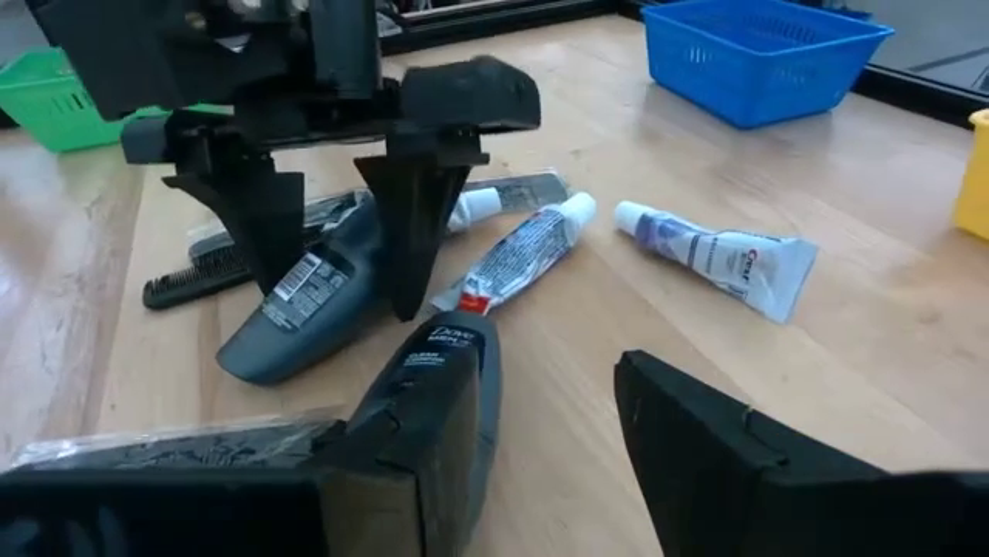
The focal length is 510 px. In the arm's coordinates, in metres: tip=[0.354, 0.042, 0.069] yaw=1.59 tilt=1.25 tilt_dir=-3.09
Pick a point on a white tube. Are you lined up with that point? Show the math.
White tube: at (757, 265)
Spot straight below the gripper: (555, 539)
Error right in the image ≈ 0.096 m
Error up in the image ≈ 0.101 m
Image right, in the arm's axes = (cos(yaw), sin(yaw)) = (cos(1.59), sin(1.59)) = (-0.019, 1.000)
Image up, in the arm's axes = (-sin(yaw), cos(yaw)) = (-1.000, -0.019)
Move = error right × image right + error up × image up = 0.096 × (-0.019, 1.000) + 0.101 × (-1.000, -0.019) = (-0.103, 0.094) m
Goal = tip + move = (0.354, 0.042) + (-0.103, 0.094) = (0.251, 0.136) m
Length of the move = √((-0.103)² + 0.094²) = 0.139 m
Lined up (within 0.02 m)? 0.139 ≥ 0.02, so no
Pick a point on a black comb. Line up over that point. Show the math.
Black comb: at (218, 271)
Spot straight below the gripper: (555, 539)
Error right in the image ≈ -0.164 m
Error up in the image ≈ 0.137 m
Image right, in the arm's axes = (cos(yaw), sin(yaw)) = (cos(1.59), sin(1.59)) = (-0.019, 1.000)
Image up, in the arm's axes = (-sin(yaw), cos(yaw)) = (-1.000, -0.019)
Move = error right × image right + error up × image up = -0.164 × (-0.019, 1.000) + 0.137 × (-1.000, -0.019) = (-0.134, -0.167) m
Goal = tip + move = (0.354, 0.042) + (-0.134, -0.167) = (0.220, -0.125) m
Length of the move = √((-0.134)² + (-0.167)²) = 0.214 m
Lined up already (within 0.02 m)? 0.214 ≥ 0.02, so no
